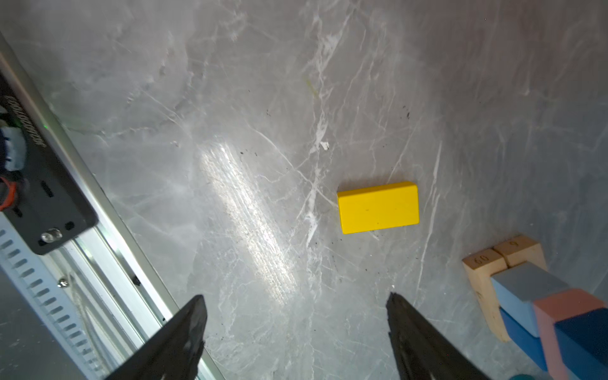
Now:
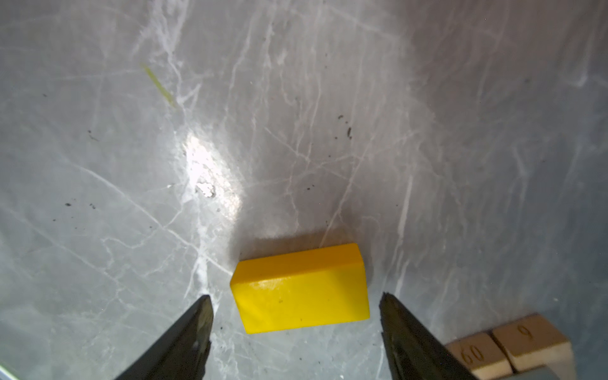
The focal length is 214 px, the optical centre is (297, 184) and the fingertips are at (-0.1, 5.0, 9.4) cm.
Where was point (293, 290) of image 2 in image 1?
[375, 202]
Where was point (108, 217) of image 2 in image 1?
[263, 161]
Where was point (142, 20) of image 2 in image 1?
[310, 56]
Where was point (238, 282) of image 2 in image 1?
[343, 196]
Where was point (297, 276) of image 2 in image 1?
[379, 192]
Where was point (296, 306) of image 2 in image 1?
[376, 213]
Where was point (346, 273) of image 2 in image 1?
[408, 191]
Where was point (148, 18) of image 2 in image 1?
[313, 56]
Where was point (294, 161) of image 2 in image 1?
[377, 130]
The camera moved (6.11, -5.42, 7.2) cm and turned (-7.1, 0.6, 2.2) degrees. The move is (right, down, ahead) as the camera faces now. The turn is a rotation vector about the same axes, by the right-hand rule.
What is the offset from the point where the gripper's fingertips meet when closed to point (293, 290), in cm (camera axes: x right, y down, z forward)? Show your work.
In image 1: (375, 202)
Lens distortion: small
With the camera's turn undone = (375, 202) rotated by (7.1, -0.6, -2.2) degrees = (372, 172)
Shift in y = 172 - 290 = -118 px
Pixels from centre = 172 - 184 = -12 px
Depth = (focal length * move down - pixels from centre * move ahead) / shift = (214 * (-5.42) - (-12) * 7.2) / (-118) = (-1159.88 - (-86.4)) / (-118) = -1073.48 / (-118) = 9.1 cm
Right of the camera ~ -0.2 cm
Down from the camera ~ 4.2 cm
Offset = (right, down, depth) - fingertips = (-0.2, 4.2, 9.1) - (-0.1, 5.0, 9.4) = (-0.1, -0.8, -0.3) cm
Between the fingers? yes
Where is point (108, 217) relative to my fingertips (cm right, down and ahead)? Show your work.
In image 1: (263, 161)
Lens distortion: small
With the camera's turn undone = (263, 161) rotated by (7.1, -0.6, -2.2) degrees = (259, 135)
Shift in x = 259 - 108 = 151 px
Pixels from centre = 259 - 297 = -38 px
Depth = (focal length * move right - pixels from centre * move ahead) / shift = (214 * 6.11 - (-38) * 7.2) / 151 = (1307.54 - (-273.6)) / 151 = 1581.14 / 151 = 10.5 cm
Right of the camera = (x - centre x) * depth / focal length = (108 - 297) * 10.5 / 214 = -9.3 cm
Down from the camera = (y - centre y) * depth / focal length = (217 - 184) * 10.5 / 214 = 1.6 cm
Offset = (right, down, depth) - fingertips = (-9.3, 1.6, 10.5) - (-0.1, 5.0, 9.4) = (-9.2, -3.4, 1.1) cm
Between the fingers? no
